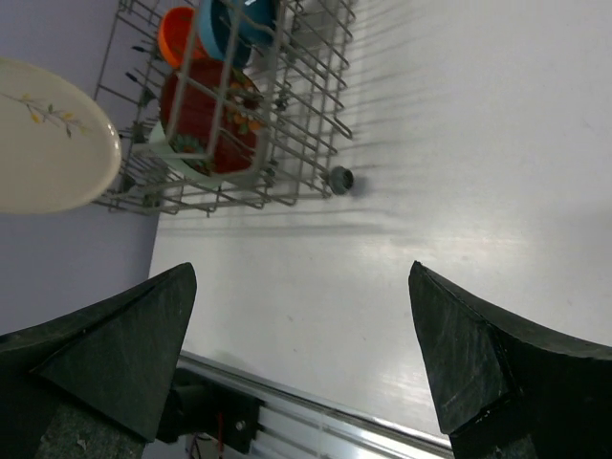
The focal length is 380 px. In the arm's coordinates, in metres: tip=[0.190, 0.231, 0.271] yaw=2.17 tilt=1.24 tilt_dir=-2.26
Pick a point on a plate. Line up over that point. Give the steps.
Plate: pixel (48, 133)
Spot straight below the gripper: (493, 305)
Gap right in the picture ~ -0.375 m
Gap up in the picture ~ 0.193 m
Picture right, in the arm's axes = (cos(yaw), sin(yaw)) = (cos(2.17), sin(2.17)) = (-0.564, 0.826)
Picture up, in the arm's axes = (-sin(yaw), cos(yaw)) = (-0.826, -0.564)
Move = gap right * picture right + gap up * picture up = -0.375 * (-0.564, 0.826) + 0.193 * (-0.826, -0.564) = (0.052, -0.419) m
Goal = tip + move = (0.190, 0.231) + (0.052, -0.419) = (0.242, -0.188) m
Distance to move = sqrt(0.052**2 + (-0.419)**2) = 0.422 m
Already lined up (within 0.02 m)? 0.422 >= 0.02, so no
